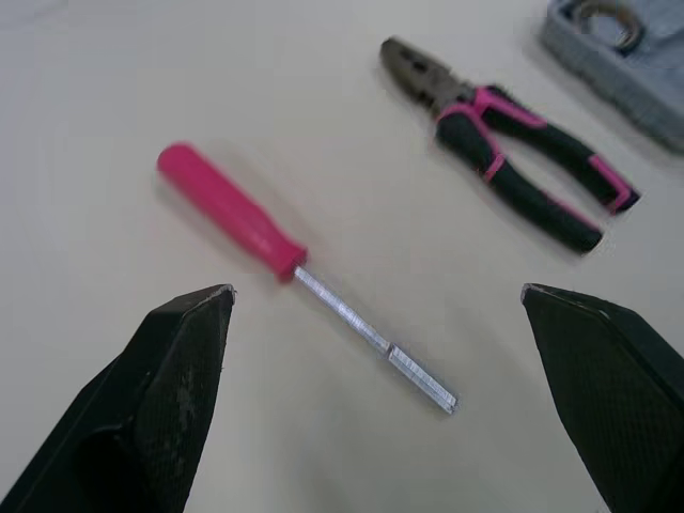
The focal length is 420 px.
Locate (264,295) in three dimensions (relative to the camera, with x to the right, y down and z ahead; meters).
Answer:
(-0.037, 0.017, 0.195)

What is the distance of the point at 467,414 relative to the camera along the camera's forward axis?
169 mm

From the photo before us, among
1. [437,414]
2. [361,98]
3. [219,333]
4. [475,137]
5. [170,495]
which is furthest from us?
[361,98]

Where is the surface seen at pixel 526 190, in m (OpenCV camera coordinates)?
(0.086, -0.033, 0.197)

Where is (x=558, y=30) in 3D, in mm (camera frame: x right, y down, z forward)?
(126, -136, 242)

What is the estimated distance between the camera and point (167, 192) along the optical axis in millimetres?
218

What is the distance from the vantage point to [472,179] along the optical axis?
217mm

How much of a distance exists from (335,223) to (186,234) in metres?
0.075

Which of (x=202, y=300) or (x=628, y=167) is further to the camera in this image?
(x=628, y=167)

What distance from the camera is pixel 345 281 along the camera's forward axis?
7.80 inches

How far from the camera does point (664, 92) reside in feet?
0.746

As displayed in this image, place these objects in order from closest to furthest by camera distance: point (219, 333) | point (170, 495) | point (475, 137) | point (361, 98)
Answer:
point (170, 495) < point (219, 333) < point (475, 137) < point (361, 98)

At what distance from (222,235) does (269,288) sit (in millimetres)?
38

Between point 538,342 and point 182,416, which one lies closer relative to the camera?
point 182,416

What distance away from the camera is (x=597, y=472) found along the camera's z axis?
7.2 cm

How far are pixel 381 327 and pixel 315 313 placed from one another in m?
0.030

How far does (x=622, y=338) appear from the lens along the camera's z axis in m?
0.068

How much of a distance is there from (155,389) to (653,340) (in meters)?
0.078

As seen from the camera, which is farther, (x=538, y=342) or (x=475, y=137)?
(x=475, y=137)

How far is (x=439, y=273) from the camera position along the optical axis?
199 mm

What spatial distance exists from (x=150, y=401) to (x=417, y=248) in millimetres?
161

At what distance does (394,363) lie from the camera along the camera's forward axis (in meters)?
0.179

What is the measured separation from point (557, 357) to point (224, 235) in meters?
0.164
